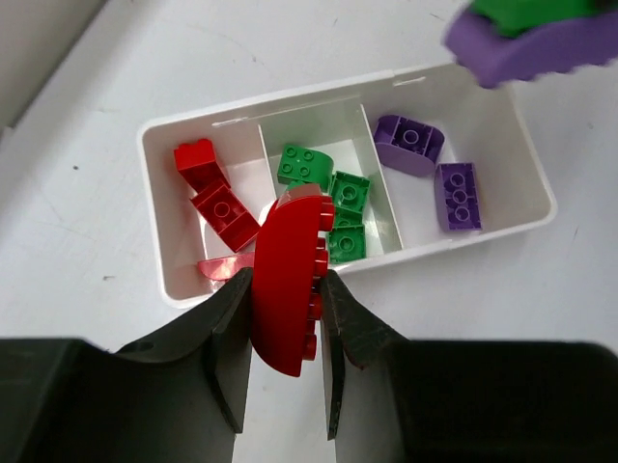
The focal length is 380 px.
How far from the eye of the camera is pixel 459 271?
0.351m

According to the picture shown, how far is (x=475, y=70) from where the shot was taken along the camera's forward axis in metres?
0.134

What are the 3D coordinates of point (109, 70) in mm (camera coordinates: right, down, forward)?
(-202, -173, 395)

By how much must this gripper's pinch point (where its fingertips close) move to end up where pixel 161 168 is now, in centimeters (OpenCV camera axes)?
(-10.4, -6.9, 14.6)

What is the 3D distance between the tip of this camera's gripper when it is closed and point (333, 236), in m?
0.179

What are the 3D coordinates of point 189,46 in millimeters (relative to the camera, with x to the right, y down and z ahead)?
(-119, -201, 401)

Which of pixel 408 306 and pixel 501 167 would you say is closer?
pixel 501 167

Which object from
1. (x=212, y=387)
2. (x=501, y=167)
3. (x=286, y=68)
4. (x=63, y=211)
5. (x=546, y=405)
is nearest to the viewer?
(x=546, y=405)

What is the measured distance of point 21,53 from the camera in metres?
0.376

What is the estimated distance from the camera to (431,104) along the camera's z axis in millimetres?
344

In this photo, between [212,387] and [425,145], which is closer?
[212,387]

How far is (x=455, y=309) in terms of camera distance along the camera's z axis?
34.3 cm

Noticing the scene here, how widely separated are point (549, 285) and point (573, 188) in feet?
0.331

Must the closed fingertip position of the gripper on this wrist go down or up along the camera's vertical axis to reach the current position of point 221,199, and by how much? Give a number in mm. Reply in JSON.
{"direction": "up", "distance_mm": 47}

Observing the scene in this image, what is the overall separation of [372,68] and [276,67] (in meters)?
0.100

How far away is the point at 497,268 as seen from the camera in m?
0.351

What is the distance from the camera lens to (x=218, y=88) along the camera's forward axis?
39.1 centimetres

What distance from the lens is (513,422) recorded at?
2.9cm

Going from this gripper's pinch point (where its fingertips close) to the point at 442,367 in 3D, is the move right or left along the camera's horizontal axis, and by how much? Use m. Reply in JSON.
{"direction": "right", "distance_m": 0.017}

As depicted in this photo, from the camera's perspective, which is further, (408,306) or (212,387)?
(408,306)

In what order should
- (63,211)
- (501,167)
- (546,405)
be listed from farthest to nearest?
(63,211), (501,167), (546,405)

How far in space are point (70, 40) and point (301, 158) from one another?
29.0 cm

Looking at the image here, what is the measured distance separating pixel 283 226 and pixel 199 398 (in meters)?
0.061

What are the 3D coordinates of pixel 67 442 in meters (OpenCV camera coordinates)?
(-0.023, 0.020, 0.037)

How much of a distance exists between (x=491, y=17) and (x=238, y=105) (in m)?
0.194

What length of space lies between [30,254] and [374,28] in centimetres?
41.6

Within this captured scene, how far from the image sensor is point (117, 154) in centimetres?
37.6
